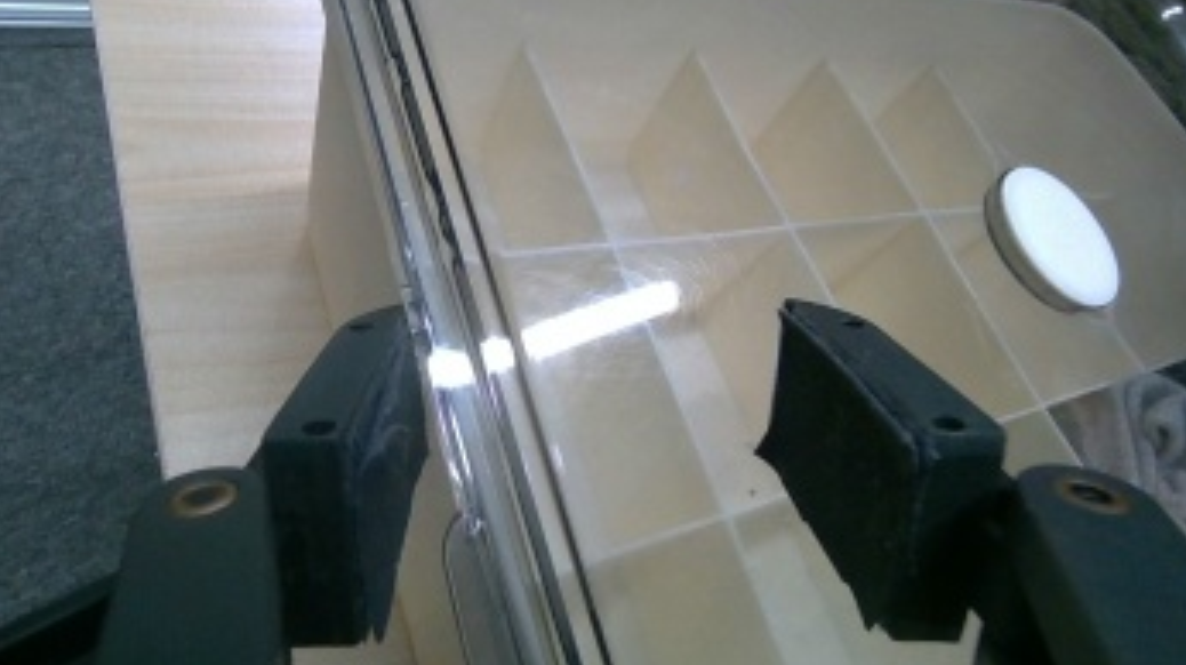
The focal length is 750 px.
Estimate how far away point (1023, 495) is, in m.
0.067
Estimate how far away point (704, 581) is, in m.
0.151
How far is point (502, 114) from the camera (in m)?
0.204
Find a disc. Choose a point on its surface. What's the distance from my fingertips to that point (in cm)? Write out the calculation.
Where the fingertips would meet: at (592, 361), depth ~ 11.4 cm
Disc: at (1057, 238), depth ~ 23.9 cm
Ahead = object depth - fingertip depth = 23.9 - 11.4 = 12.5 cm
Right of the fingertips ~ 16.1 cm
Down from the fingertips ~ -3.1 cm
Total distance = sqrt(ahead**2 + right**2 + down**2) = sqrt(12.5**2 + 16.1**2 + (-3.1)**2) = 20.6 cm
